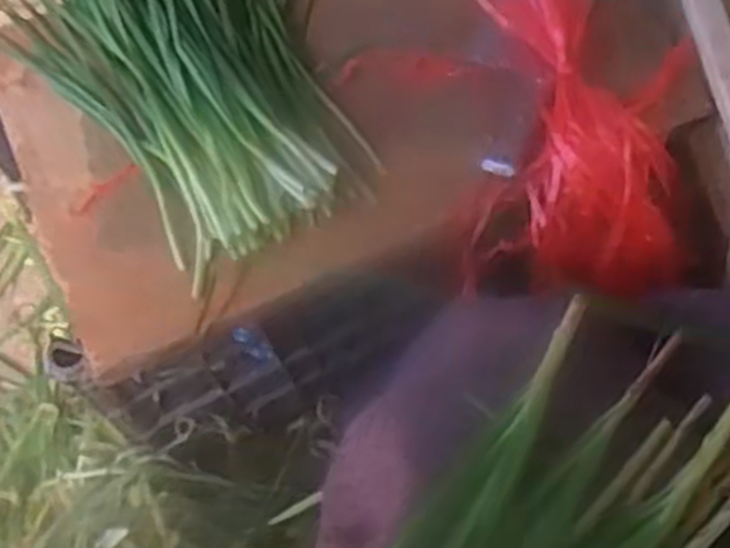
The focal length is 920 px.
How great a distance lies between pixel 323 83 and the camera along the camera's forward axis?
78.3 cm

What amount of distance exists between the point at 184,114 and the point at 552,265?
30.3 cm

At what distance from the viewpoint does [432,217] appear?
722 mm

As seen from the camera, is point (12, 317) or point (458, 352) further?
point (12, 317)

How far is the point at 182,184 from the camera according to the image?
0.73 m

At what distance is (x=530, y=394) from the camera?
0.41 m

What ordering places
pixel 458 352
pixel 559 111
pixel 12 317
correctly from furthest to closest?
pixel 12 317, pixel 458 352, pixel 559 111

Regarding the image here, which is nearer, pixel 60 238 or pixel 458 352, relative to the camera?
pixel 60 238

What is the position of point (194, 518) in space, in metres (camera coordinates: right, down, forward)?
(-0.128, 0.194, 0.766)

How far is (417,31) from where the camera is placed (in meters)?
0.82

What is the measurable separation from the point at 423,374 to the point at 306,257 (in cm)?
21.0

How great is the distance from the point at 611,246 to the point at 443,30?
25.1 centimetres

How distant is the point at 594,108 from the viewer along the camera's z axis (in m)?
0.71

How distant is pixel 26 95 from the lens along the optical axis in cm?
85.0

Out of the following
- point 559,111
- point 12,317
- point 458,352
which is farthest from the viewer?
point 12,317

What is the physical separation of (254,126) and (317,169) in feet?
0.19

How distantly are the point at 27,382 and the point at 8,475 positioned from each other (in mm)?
113

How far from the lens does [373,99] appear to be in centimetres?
76.7

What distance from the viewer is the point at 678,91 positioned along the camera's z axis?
0.72m

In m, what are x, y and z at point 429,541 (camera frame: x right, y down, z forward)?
(0.028, 0.113, 0.386)

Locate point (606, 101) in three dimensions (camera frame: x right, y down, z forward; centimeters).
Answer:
(18.9, -13.6, 70.4)

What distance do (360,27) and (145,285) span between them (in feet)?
0.95
